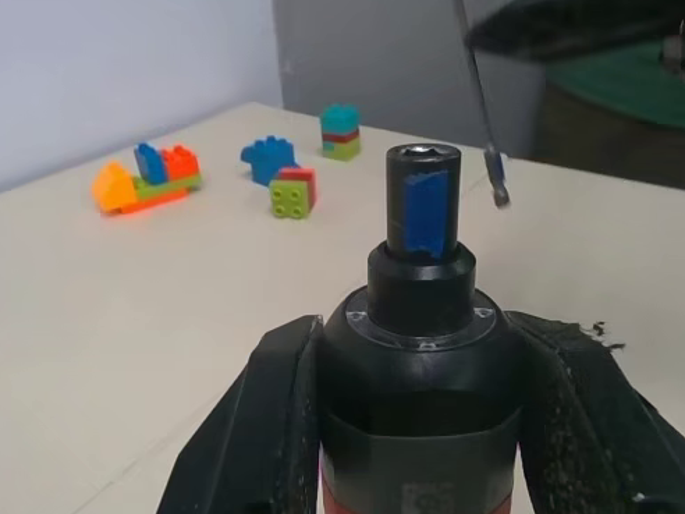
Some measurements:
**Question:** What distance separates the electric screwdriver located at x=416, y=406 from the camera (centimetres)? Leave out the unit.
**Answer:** 7.4

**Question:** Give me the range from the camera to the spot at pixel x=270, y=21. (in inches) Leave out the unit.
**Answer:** 33.6

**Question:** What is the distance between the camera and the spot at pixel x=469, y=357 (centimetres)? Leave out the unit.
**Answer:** 7.7

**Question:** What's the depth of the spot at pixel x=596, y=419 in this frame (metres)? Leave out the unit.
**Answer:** 0.063

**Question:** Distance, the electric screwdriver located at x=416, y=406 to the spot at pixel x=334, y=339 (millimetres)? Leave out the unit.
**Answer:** 17

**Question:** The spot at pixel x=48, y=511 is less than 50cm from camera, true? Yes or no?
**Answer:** Yes

